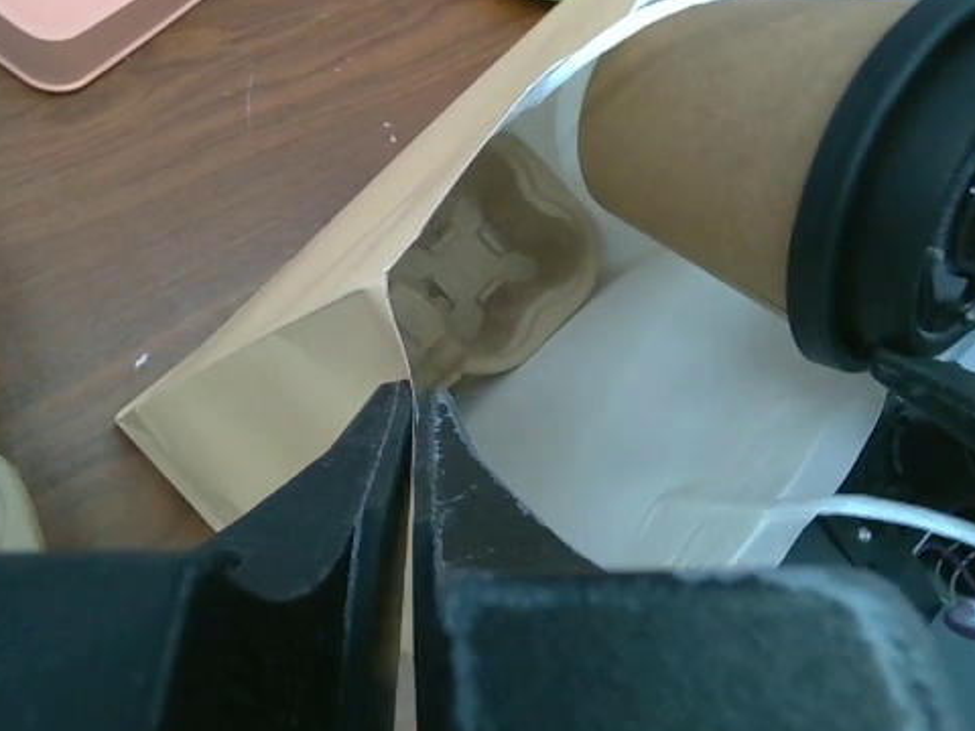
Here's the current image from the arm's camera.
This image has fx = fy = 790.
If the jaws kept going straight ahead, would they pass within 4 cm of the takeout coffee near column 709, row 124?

No

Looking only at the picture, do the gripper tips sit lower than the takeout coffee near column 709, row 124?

Yes

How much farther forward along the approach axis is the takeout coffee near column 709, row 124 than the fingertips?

About 5.9 cm

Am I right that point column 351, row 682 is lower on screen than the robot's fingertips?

Yes

